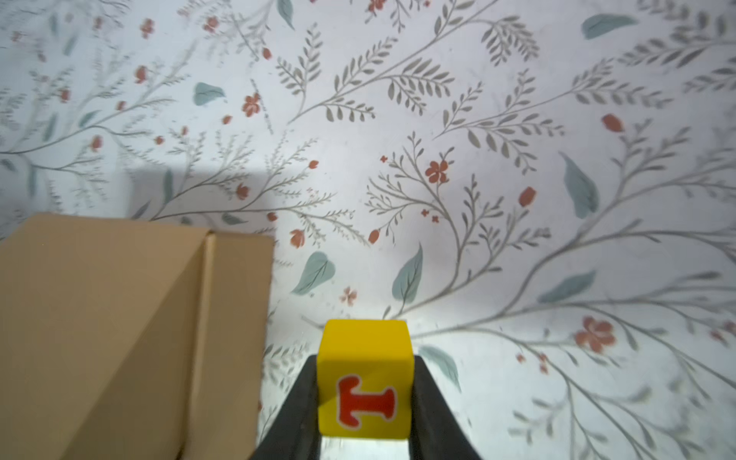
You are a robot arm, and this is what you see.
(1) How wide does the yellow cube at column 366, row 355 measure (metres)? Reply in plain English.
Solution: Measured across, the yellow cube at column 366, row 355 comes to 0.029 metres.
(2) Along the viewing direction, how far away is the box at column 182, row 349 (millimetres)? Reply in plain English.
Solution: The box at column 182, row 349 has a depth from the camera of 107 millimetres.
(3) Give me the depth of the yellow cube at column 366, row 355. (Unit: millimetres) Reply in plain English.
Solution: The distance between the lens and the yellow cube at column 366, row 355 is 78 millimetres.
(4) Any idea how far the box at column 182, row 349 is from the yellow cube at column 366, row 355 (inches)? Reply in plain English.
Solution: In the real scene, the box at column 182, row 349 and the yellow cube at column 366, row 355 are separated by 3.3 inches, point to point.
